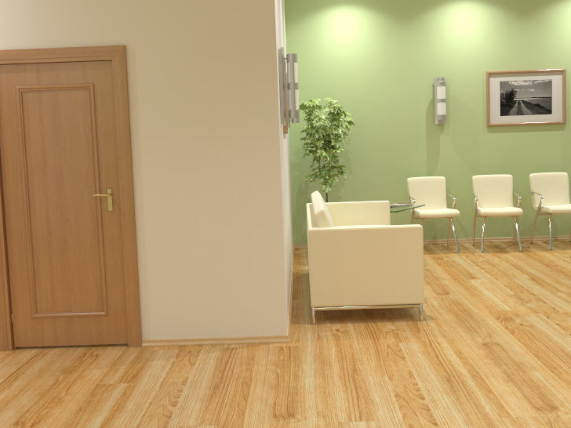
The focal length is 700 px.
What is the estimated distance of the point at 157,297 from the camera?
4957 millimetres

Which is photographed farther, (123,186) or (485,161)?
(485,161)

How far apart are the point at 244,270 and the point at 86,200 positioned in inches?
47.8

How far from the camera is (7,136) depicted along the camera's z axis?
4860 millimetres

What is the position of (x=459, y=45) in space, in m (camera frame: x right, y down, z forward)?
(2.19, -2.12, 8.71)

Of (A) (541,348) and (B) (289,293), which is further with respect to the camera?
(B) (289,293)

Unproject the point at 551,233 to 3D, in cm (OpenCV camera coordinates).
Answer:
(317, 24, 827)

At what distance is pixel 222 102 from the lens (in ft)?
15.7

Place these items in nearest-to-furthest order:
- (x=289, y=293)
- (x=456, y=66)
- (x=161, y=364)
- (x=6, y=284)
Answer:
(x=161, y=364), (x=6, y=284), (x=289, y=293), (x=456, y=66)

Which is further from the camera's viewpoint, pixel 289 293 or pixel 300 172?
pixel 300 172

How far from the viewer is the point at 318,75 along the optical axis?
879 cm

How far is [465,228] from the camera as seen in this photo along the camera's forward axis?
897 centimetres

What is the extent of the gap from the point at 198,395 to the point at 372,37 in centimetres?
595

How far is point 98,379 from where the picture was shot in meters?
4.34

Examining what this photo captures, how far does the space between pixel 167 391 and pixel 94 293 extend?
120cm

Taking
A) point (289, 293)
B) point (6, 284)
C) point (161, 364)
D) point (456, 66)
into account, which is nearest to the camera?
point (161, 364)

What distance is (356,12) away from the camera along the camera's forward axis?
8689 millimetres

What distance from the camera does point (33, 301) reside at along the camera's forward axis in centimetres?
498

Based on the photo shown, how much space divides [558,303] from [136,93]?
376 centimetres

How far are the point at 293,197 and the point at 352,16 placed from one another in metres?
2.40

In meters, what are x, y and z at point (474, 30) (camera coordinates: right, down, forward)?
(2.38, -2.31, 8.69)

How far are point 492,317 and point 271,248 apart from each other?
1.87 m

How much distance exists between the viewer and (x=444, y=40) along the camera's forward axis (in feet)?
28.6
